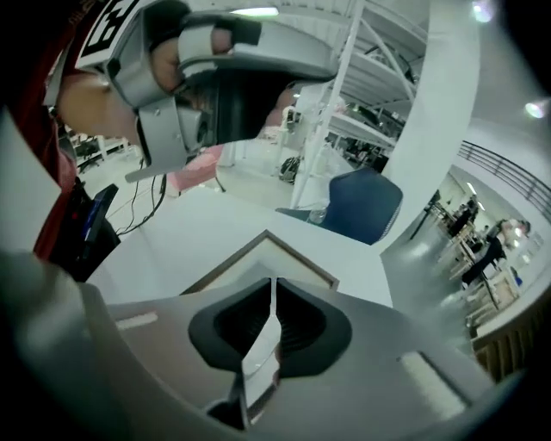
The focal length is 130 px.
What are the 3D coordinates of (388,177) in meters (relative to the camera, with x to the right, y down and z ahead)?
(0.670, -0.234, 0.617)

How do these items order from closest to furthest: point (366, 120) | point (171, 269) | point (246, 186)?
point (171, 269) < point (366, 120) < point (246, 186)

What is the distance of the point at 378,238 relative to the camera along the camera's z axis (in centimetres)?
48.8

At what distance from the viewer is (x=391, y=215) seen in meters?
0.48

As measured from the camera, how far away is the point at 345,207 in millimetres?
595

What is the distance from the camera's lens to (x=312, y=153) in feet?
2.48

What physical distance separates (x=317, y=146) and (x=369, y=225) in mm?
543

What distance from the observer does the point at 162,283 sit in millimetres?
176

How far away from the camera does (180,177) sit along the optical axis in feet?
3.03

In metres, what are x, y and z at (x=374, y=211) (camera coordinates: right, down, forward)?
(0.451, -0.022, 0.519)

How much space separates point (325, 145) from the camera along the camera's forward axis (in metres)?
0.82

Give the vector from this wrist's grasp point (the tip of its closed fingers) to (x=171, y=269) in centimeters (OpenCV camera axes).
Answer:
(-19.2, 4.8, 9.3)

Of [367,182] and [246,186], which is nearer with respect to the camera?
[367,182]

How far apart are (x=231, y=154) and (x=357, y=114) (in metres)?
1.85

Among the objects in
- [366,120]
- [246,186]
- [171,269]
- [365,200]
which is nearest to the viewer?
[171,269]

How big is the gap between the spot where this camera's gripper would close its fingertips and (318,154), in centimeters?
95.0

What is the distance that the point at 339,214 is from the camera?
0.60 meters

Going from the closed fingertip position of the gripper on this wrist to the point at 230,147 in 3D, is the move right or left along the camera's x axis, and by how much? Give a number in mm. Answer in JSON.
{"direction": "left", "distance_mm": 732}

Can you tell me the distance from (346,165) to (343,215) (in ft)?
4.18

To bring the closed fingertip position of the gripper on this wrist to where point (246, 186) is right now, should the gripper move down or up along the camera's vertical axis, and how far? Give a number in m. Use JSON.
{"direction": "up", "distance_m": 0.477}

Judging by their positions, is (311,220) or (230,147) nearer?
(311,220)

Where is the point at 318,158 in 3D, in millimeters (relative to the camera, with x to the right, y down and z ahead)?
(305, -418, 881)

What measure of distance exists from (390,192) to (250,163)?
2299 millimetres

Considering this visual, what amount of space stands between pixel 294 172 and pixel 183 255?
6.622ft

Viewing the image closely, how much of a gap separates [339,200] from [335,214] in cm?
8.4

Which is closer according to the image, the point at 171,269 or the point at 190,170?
the point at 171,269

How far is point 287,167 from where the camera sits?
2.02m
